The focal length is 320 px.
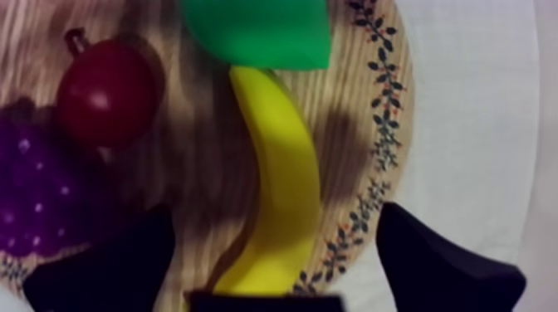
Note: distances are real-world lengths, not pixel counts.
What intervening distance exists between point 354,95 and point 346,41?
0.03m

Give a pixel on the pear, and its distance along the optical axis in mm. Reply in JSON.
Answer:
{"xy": [257, 34], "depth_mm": 124}

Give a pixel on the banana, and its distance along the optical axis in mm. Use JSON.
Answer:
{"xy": [282, 186], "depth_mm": 152}

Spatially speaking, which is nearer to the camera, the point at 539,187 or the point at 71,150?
the point at 71,150

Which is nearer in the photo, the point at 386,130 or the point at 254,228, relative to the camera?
the point at 254,228

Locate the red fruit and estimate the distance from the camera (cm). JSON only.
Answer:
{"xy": [109, 92], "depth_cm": 11.0}

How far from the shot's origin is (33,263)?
14.2cm

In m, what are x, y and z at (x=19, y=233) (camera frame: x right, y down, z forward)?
(-0.116, 0.033, 0.101)

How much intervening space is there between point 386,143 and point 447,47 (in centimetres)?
9.5

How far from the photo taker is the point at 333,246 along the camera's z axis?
0.654 ft

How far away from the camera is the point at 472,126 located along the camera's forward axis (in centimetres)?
23.6

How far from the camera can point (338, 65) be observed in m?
0.18

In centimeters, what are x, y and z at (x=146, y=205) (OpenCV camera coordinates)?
(-7.9, 2.7, 16.6)

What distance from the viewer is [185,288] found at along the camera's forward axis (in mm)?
180

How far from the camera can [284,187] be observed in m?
0.15

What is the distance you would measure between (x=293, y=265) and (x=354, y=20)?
5.55 inches

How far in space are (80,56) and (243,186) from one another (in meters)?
0.11

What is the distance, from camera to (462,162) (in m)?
0.24

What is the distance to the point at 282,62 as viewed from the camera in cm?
14.3

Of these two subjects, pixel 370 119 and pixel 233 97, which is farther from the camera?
pixel 370 119
